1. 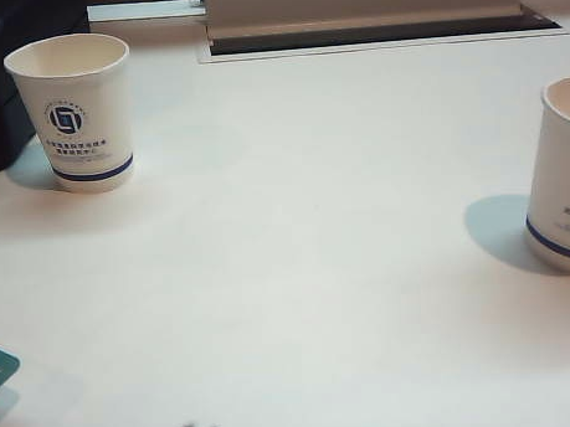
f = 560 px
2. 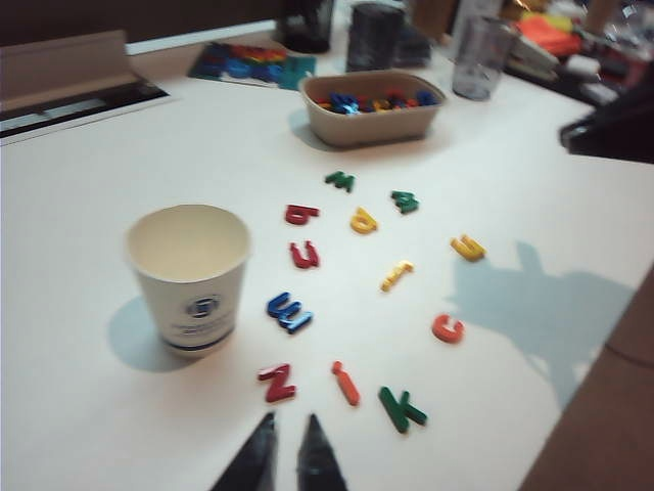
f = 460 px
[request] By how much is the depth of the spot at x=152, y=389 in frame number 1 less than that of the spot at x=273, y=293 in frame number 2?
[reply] 4.8 inches
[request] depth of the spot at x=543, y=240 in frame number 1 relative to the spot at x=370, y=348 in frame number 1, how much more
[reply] around 1.7 inches
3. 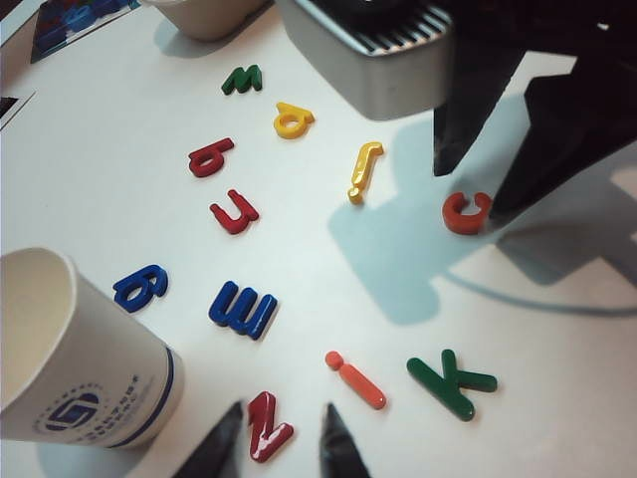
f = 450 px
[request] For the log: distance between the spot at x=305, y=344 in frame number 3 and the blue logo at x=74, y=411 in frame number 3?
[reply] around 3.8 inches
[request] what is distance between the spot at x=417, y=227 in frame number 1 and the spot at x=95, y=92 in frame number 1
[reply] around 8.2 inches
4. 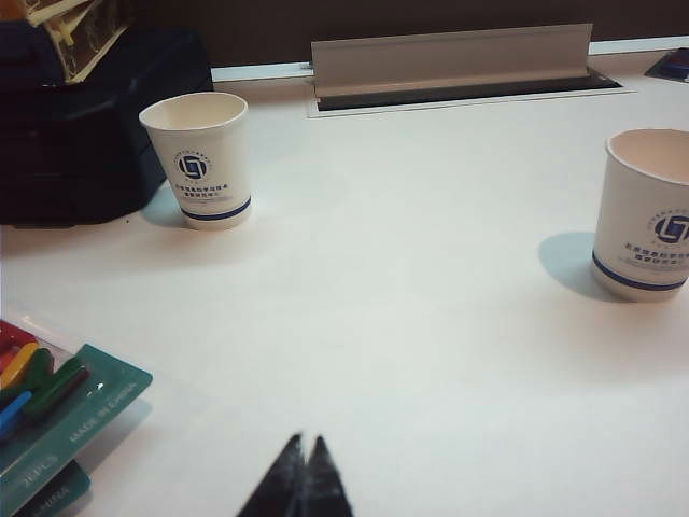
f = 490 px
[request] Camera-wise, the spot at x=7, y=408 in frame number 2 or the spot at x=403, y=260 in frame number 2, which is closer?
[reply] the spot at x=7, y=408 in frame number 2
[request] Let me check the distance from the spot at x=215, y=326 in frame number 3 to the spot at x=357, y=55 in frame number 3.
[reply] around 6.5 inches
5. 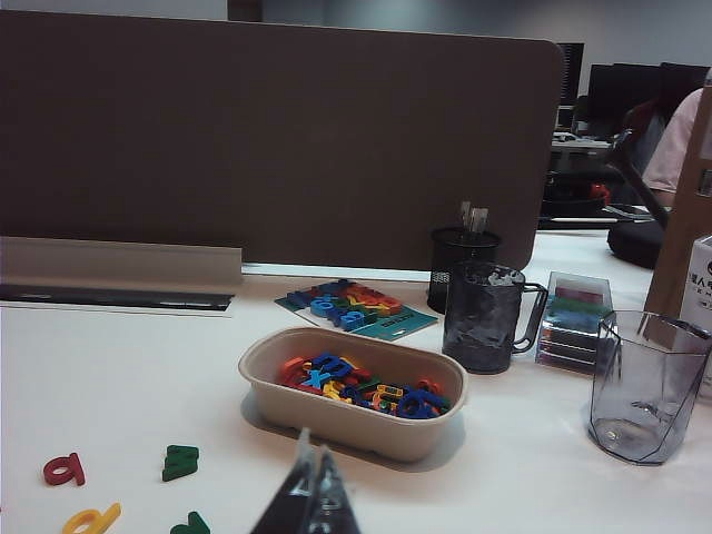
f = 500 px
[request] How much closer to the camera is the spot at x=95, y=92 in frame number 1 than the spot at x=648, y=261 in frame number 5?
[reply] 21.9 inches
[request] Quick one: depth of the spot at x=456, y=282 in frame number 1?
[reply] around 11.9 inches
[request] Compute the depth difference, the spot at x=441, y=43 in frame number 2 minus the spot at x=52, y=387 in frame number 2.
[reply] around 24.1 inches
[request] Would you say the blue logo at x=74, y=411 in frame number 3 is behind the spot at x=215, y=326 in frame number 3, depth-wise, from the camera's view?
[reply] no
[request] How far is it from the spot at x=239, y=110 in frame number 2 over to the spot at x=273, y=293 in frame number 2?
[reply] around 12.5 inches
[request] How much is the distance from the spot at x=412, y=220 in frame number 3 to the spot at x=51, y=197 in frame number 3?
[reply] around 11.0 inches
